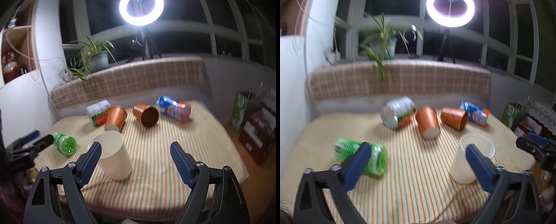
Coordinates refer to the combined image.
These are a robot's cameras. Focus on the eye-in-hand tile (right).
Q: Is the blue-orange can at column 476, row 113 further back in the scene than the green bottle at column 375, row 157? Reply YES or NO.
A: YES
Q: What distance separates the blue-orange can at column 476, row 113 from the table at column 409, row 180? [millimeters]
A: 336
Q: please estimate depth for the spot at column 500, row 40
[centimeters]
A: 112.1
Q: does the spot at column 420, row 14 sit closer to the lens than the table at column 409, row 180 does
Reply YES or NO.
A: NO
